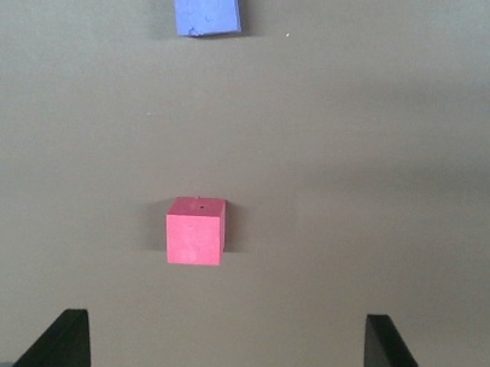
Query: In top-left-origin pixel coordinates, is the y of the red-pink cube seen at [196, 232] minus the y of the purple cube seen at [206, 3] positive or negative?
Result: positive
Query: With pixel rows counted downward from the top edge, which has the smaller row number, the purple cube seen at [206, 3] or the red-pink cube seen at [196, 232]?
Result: the purple cube
